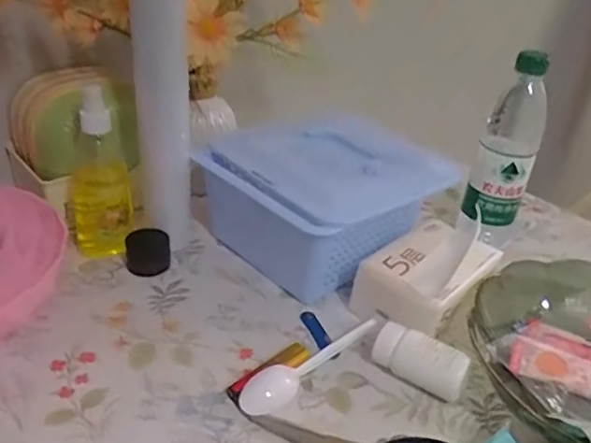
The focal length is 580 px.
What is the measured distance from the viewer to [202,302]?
0.572 m

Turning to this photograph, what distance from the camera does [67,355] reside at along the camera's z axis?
49.9 centimetres

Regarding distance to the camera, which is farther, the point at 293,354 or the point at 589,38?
the point at 589,38

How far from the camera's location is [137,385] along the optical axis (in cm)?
47.6

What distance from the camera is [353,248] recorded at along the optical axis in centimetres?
57.6

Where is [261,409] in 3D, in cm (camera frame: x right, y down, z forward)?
(-2.7, 14.8, 45.9)

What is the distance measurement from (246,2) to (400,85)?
559mm

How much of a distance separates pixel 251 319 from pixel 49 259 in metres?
0.196

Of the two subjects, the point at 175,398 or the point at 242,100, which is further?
the point at 242,100

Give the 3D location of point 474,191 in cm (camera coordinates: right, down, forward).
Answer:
(20.1, -3.4, 65.5)

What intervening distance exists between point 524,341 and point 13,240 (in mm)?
544

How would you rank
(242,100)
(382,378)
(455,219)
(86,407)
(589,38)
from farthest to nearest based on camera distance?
(589,38) → (242,100) → (455,219) → (382,378) → (86,407)

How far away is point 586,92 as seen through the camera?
5.895 feet

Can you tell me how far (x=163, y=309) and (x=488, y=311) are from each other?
1.044 ft

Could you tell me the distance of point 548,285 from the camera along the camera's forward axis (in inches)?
23.17

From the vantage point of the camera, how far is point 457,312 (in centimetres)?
54.1

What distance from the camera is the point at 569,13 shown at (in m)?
1.634

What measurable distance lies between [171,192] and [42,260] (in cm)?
15.7

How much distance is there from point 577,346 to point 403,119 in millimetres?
756

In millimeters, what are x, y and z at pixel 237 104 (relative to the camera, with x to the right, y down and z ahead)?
(-98, -200, 997)

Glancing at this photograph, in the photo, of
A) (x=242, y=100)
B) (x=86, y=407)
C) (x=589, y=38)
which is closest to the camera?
(x=86, y=407)

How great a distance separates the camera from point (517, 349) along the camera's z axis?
52.5 cm

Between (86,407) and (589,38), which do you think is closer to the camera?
(86,407)
